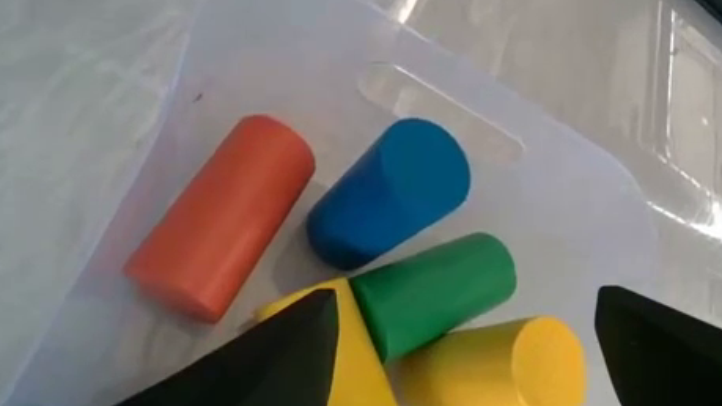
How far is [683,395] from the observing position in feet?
0.230

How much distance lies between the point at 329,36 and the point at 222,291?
5.22 inches

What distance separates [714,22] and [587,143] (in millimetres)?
237

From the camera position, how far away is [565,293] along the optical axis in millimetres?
233

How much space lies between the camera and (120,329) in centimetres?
15.7

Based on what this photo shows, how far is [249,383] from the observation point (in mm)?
68

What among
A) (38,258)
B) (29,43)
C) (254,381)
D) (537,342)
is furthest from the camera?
(29,43)

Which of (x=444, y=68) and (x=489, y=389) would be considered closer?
(x=489, y=389)

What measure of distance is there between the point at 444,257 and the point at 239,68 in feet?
0.351

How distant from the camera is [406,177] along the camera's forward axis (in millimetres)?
138

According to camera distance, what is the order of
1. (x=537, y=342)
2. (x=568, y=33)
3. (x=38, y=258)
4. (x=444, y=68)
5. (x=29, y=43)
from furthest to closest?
(x=568, y=33), (x=444, y=68), (x=29, y=43), (x=38, y=258), (x=537, y=342)

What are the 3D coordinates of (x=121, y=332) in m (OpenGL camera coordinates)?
(-0.071, -0.039, -0.157)

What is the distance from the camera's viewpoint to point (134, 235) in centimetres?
16.8

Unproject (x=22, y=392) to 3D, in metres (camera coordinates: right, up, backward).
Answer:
(-0.090, -0.051, -0.143)

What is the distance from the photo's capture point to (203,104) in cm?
19.4

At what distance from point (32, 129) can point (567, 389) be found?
6.98 inches

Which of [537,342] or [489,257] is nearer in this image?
[537,342]

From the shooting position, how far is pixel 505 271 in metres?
0.180

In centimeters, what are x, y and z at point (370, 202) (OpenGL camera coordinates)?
(0.3, 0.0, -14.7)

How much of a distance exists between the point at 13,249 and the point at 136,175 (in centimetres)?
4.0

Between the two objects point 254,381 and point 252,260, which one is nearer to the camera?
point 254,381

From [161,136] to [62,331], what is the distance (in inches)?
2.73

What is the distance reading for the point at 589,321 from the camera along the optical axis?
0.234 meters
